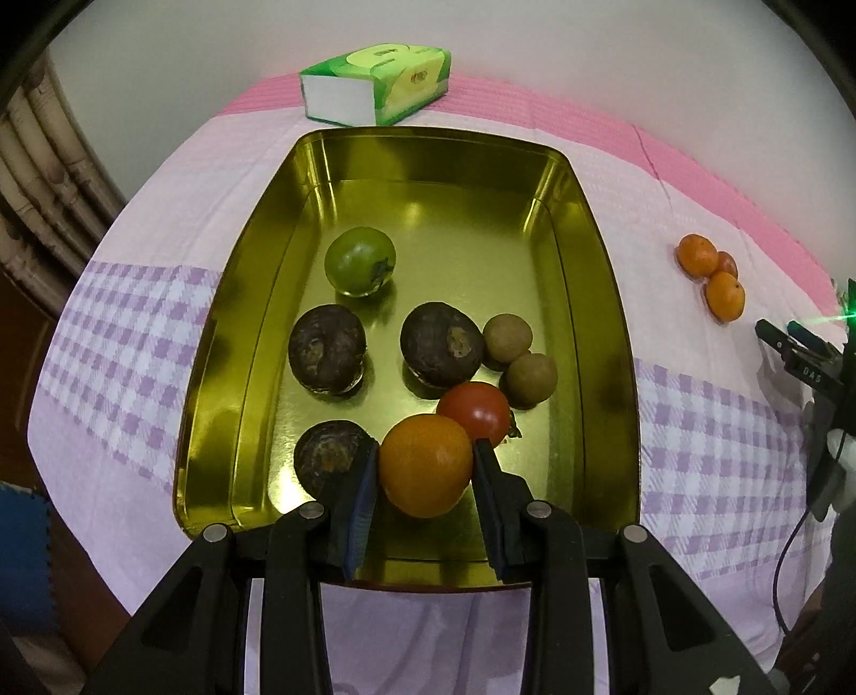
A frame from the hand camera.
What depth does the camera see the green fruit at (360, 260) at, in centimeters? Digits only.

14.9

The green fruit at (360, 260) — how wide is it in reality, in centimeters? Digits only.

3.7

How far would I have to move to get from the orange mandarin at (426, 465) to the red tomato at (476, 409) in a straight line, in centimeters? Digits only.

3.7

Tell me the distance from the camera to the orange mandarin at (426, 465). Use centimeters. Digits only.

10.3

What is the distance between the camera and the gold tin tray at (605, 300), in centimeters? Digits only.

13.6

